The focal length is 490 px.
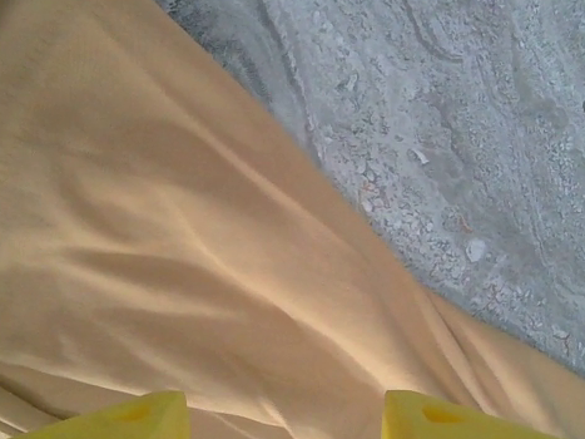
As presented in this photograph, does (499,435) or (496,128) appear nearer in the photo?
(499,435)

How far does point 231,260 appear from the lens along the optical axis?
0.16 metres

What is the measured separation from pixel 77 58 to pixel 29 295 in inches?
2.71

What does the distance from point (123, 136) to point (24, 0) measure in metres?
0.04

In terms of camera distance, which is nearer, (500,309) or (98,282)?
(98,282)

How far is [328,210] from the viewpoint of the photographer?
174mm

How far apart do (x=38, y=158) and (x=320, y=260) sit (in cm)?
9.4

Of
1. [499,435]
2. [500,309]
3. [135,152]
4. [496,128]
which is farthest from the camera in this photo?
[500,309]

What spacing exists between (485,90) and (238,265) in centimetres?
11.9

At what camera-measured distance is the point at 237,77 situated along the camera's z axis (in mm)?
153

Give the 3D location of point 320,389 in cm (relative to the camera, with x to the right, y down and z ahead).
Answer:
(1.1, 6.6, 19.0)

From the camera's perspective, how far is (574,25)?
20.8cm

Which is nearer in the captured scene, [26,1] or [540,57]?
[26,1]

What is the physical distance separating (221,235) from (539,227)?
15.2 centimetres

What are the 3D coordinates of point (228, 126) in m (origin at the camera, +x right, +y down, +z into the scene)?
(-0.020, -0.029, 0.152)

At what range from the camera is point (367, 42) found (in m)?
0.17

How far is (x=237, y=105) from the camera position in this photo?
0.15m

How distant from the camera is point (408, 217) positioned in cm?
19.4

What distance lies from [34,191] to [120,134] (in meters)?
0.03

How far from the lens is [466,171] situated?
201 mm

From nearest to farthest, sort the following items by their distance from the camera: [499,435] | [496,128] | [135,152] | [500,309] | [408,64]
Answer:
[499,435]
[135,152]
[408,64]
[496,128]
[500,309]

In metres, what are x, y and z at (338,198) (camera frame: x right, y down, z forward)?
(0.016, -0.007, 0.177)

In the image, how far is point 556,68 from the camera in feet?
0.69
